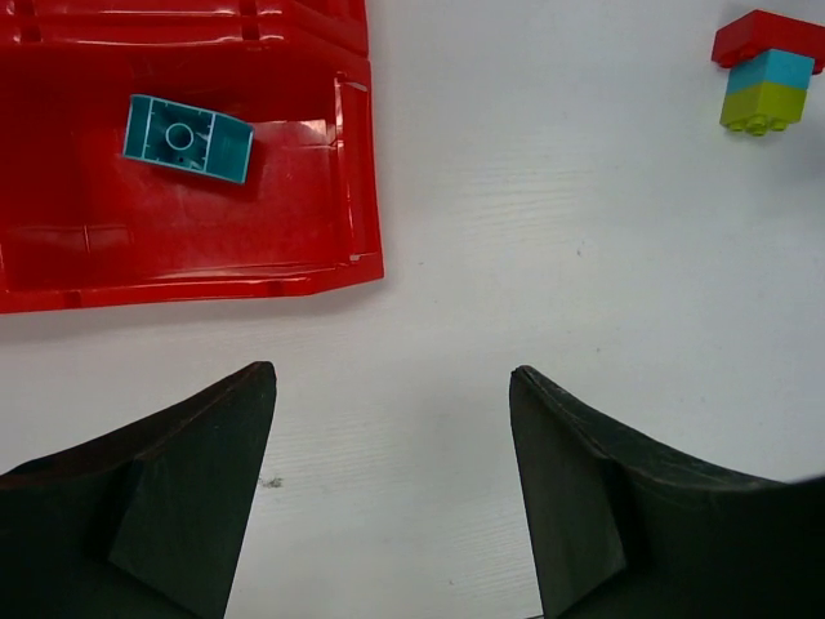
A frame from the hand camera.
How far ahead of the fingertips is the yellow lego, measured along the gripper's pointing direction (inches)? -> 8.3 inches
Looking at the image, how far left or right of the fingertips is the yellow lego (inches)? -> 8.7 inches to the right
